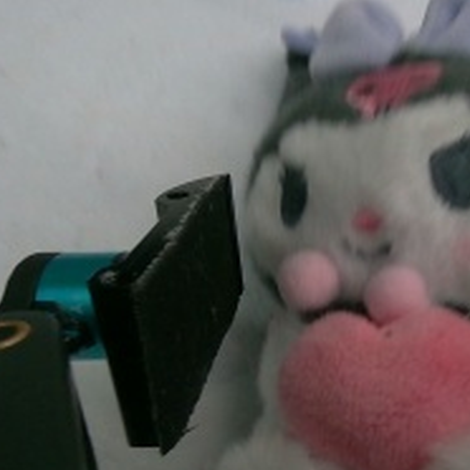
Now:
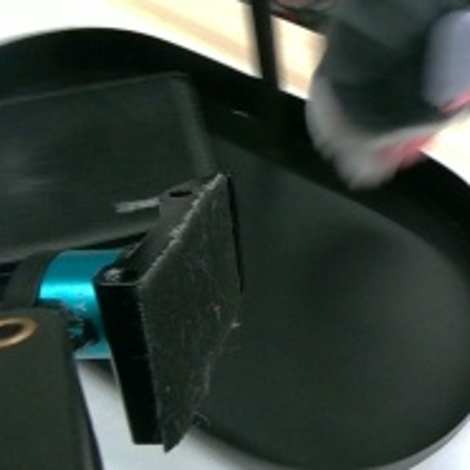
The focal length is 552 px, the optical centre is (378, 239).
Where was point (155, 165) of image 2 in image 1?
out of view
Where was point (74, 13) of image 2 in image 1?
out of view
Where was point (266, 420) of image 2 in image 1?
out of view
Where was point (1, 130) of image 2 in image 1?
out of view
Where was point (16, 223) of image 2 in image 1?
out of view
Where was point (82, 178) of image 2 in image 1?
out of view
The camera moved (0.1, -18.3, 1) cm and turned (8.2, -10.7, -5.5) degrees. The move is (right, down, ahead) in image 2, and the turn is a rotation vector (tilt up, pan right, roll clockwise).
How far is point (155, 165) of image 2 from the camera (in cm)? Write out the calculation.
Match in image 1: out of view, so can't triangulate
Estimated depth: about 25.7 cm
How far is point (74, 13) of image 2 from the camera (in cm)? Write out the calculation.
Match in image 1: out of view, so can't triangulate
Estimated depth: about 34.1 cm
